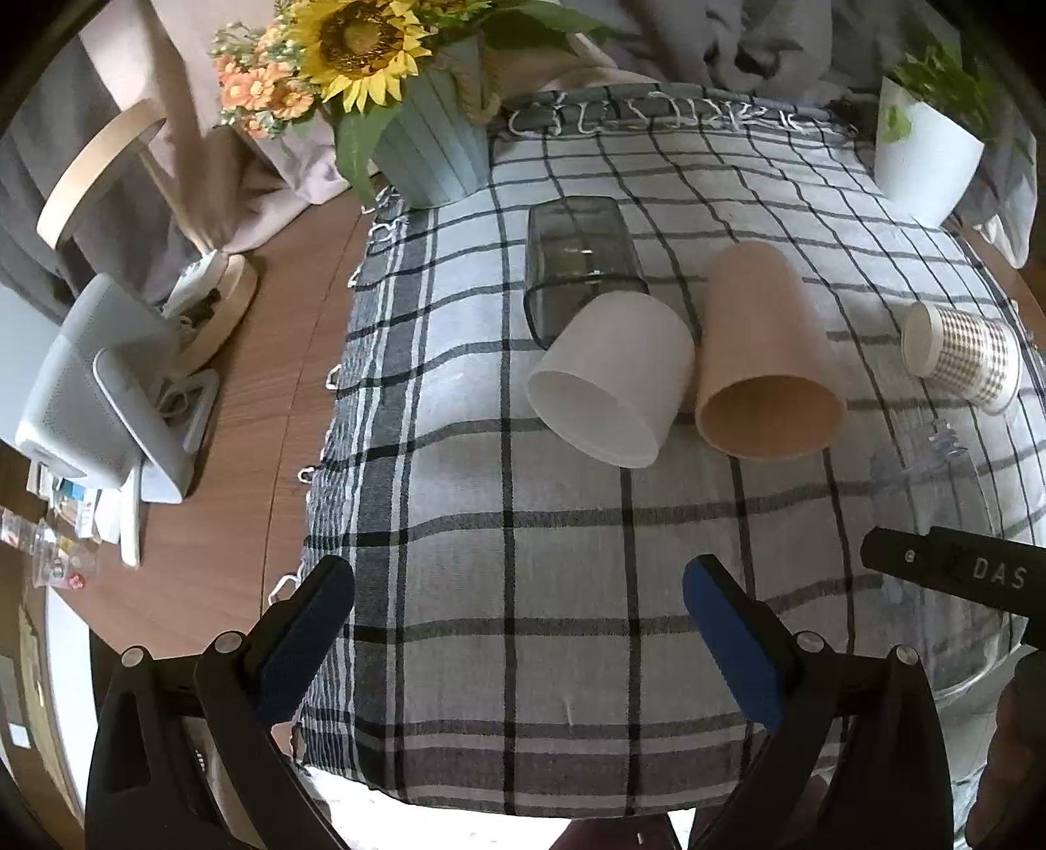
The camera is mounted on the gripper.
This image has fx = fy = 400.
Need depth of the white cup seen at column 612, row 382 from the camera. Answer: The distance between the camera and the white cup seen at column 612, row 382 comes out to 14.7 centimetres.
How wide must the gripper open to fit around the white cup seen at column 612, row 382? Answer: From the image, the width of the white cup seen at column 612, row 382 is estimated at 5.9 centimetres.
In this picture, how far from the camera is the checked cloth seen at column 517, row 659? Answer: From the lens, the checked cloth seen at column 517, row 659 is about 16.9 centimetres away.
